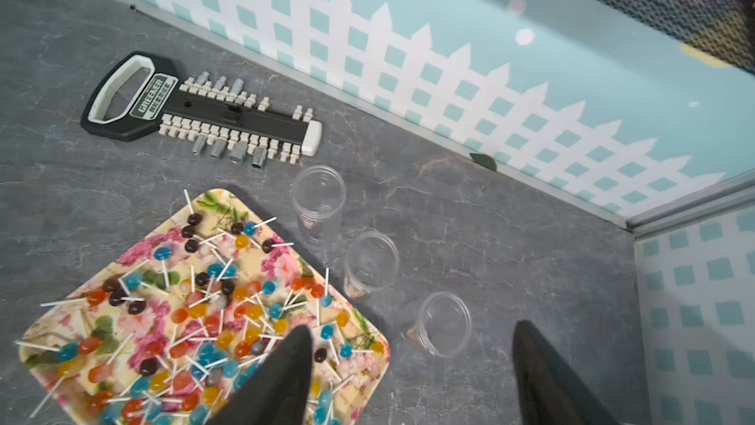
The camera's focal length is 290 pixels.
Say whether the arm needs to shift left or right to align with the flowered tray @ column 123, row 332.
Left.
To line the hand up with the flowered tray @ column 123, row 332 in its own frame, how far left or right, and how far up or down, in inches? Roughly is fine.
Left: 12 inches, then down: 7 inches.
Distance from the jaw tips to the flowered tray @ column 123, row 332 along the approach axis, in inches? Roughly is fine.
5 inches.
